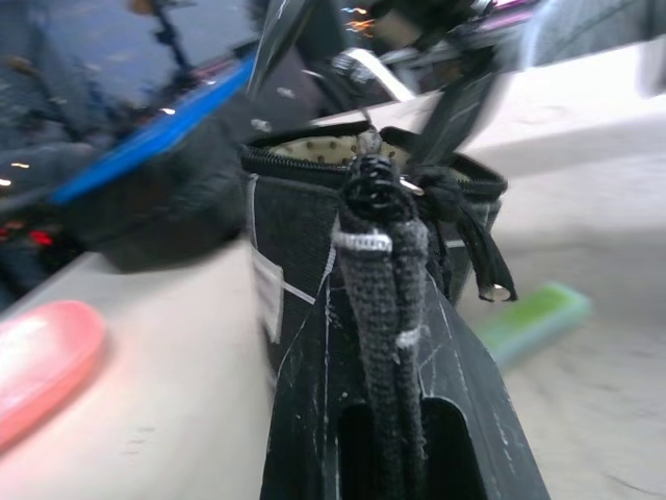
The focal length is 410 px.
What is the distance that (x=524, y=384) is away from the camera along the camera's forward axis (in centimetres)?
18.4

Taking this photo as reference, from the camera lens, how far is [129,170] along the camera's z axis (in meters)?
0.355

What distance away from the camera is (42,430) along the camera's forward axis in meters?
0.270

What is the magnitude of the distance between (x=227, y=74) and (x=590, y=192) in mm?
420

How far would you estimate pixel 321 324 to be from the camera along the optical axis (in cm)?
7.0

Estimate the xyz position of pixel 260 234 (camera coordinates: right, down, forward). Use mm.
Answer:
(-26, -8, 153)

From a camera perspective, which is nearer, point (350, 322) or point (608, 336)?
point (350, 322)

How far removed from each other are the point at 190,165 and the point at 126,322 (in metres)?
0.146

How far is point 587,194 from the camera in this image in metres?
0.288

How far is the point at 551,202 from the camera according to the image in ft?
0.965

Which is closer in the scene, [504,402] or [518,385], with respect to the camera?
[504,402]

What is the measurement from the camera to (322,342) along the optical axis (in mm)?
67

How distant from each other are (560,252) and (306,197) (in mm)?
187

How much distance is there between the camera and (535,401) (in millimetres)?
177

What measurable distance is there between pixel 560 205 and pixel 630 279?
3.44 inches

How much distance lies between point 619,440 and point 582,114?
0.351 m

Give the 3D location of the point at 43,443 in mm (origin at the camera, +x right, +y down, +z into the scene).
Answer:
(-183, 118, 259)

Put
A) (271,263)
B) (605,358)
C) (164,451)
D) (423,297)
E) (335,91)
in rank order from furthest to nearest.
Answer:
(335,91)
(164,451)
(605,358)
(271,263)
(423,297)

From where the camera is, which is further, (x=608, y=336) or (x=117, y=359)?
(x=117, y=359)

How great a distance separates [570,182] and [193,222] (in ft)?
1.035

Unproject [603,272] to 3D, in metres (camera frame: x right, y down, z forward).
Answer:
(0.148, 0.009, 0.224)

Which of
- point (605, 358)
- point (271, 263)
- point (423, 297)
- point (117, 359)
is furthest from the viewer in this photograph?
point (117, 359)

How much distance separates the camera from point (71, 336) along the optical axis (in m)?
0.331
